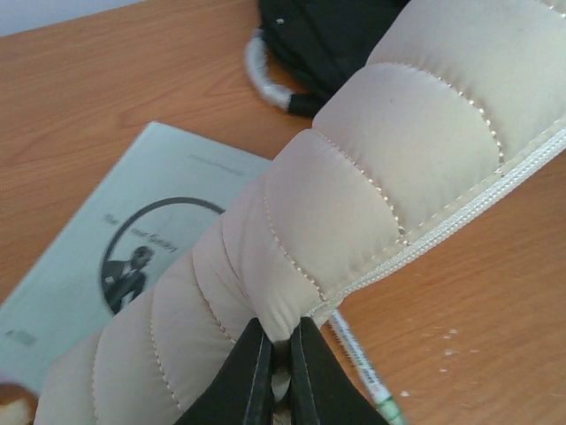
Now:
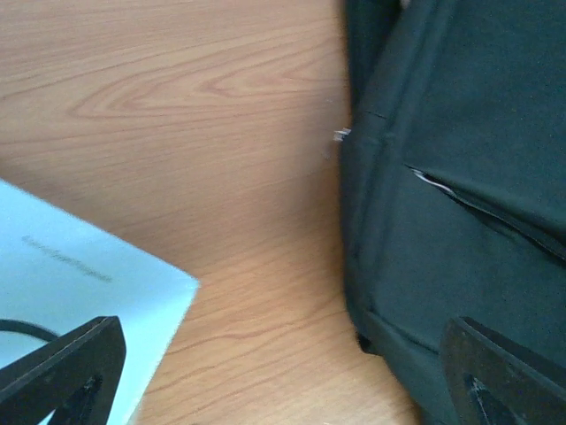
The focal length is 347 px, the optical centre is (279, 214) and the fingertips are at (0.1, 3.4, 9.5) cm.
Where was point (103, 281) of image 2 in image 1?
[239, 175]
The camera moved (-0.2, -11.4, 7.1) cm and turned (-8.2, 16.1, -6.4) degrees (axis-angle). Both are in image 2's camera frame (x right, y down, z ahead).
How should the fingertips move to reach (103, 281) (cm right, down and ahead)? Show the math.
Same point in image 1: (239, 175)
Lens distortion: small
Corrected for the turn = (239, 175) rotated by (8.2, -16.1, 6.4) degrees = (140, 108)
Disparity in y = 108 - 281 = -173 px
Pixels from centre = 108 - 214 = -106 px
Depth = (focal length * move down - pixels from centre * move ahead) / disparity = (347 * (-11.4) - (-106) * 7.1) / (-173) = (-3955.8 - (-752.6)) / (-173) = -3203.2 / (-173) = 18.5 cm
Right of the camera = (x - centre x) * depth / focal length = (103 - 279) * 18.5 / 347 = -9.4 cm
Down from the camera = (y - centre y) * depth / focal length = (281 - 214) * 18.5 / 347 = 3.6 cm
Offset = (right, down, depth) - fingertips = (-9.4, 3.6, 18.5) - (0.1, 3.4, 9.5) = (-9.5, 0.2, 9.0) cm
Between the fingers? no
